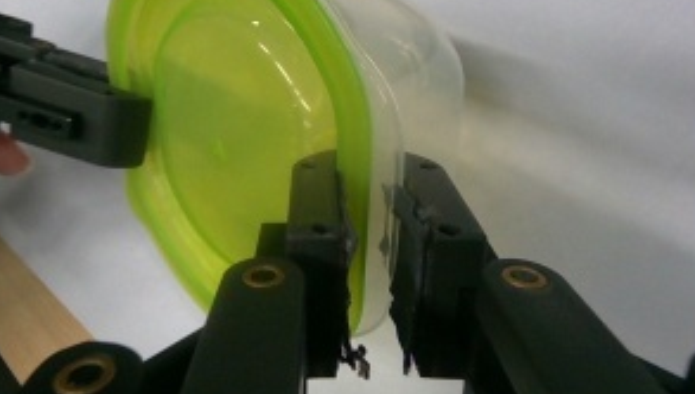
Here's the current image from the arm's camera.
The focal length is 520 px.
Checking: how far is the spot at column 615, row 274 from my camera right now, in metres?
The spot at column 615, row 274 appears at a camera distance of 0.149 metres.
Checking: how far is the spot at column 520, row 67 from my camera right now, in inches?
The estimated depth of the spot at column 520, row 67 from the camera is 7.0 inches.
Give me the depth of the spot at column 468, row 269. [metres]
From the viewpoint of this photo, the spot at column 468, row 269 is 0.077 metres away.
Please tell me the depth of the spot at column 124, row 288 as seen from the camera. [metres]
The estimated depth of the spot at column 124, row 288 from the camera is 0.210 metres.
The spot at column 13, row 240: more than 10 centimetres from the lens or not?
Yes.
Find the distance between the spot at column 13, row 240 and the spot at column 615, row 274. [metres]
The distance separating the spot at column 13, row 240 and the spot at column 615, row 274 is roughly 0.258 metres.
